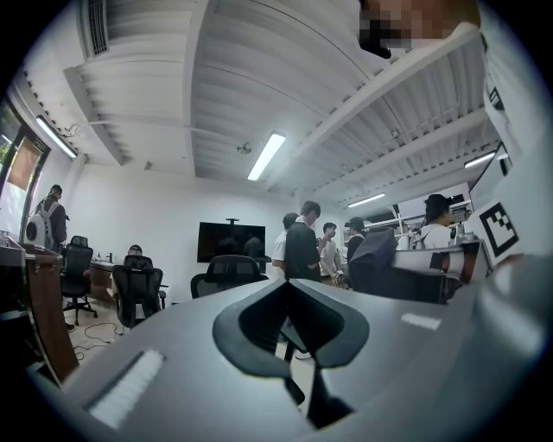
Find the distance between the spot at pixel (353, 299) and the camera.
I'd estimate 6.5 centimeters.

Order the spot at pixel (266, 287) and the spot at pixel (190, 325) by distance to the camera: which is closest?
The spot at pixel (190, 325) is closer to the camera.

Estimate the distance from the camera to the spot at pixel (210, 322).
That's 4.9 centimeters.

How far is the spot at pixel (370, 312) from me, looking through this camera?
Depth: 5.1 centimeters.

Need depth of the spot at pixel (365, 312) from the camera.
5.2 centimeters or so.

Where along the depth axis is the spot at pixel (253, 319), counting from the camera?
It's roughly 6.7 centimeters from the lens.

